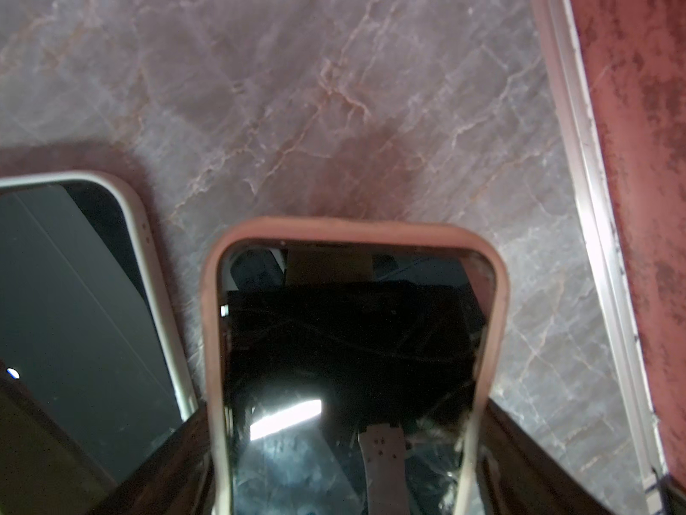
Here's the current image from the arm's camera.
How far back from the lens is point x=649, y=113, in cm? 13.7 cm
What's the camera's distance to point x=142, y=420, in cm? 11.9 cm
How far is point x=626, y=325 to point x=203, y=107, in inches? 11.2 in
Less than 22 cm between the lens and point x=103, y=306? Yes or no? yes
